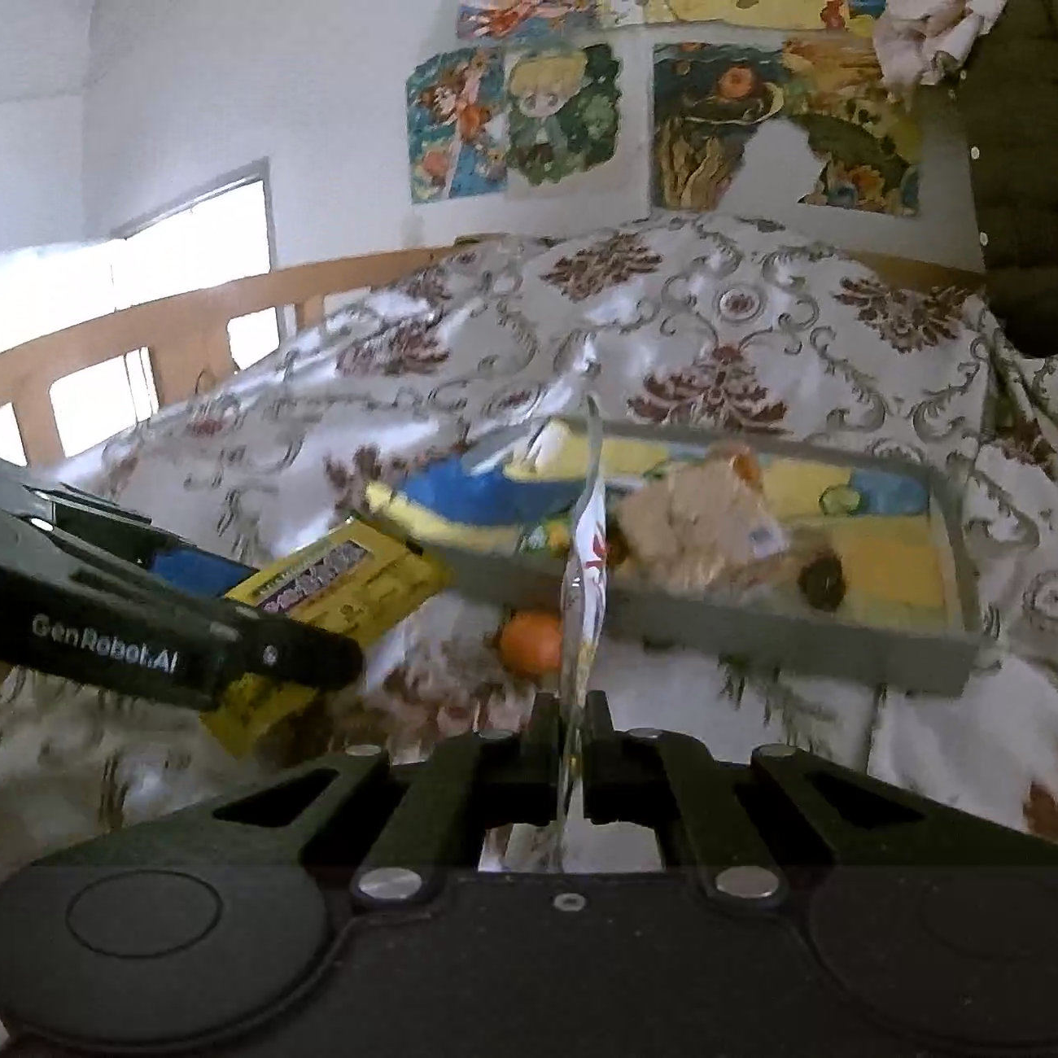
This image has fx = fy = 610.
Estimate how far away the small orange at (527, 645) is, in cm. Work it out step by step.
Actual span ≈ 3.6 cm
Edge pixels: (526, 678), (529, 610)
Span in pixels = √((529 - 526)² + (678 - 610)²) = 68 px
Distance = focal length × actual span / span in pixels = 610 × 3.6 / 68 = 32.3 cm
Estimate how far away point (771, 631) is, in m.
0.273
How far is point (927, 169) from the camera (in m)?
0.830
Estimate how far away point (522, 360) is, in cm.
65.8
